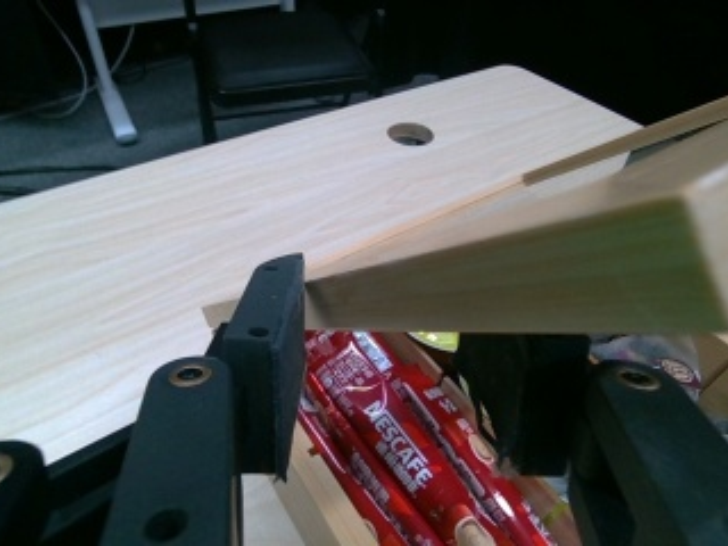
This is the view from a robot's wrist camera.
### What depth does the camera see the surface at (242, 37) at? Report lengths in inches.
About 48.4 inches.

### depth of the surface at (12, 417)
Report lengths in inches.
About 10.8 inches.

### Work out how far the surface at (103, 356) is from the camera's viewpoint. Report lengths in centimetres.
About 30.8 centimetres.

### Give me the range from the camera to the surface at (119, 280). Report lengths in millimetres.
About 355 millimetres.

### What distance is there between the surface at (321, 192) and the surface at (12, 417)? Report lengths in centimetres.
About 28.7 centimetres.

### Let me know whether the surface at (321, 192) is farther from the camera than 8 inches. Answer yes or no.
Yes.

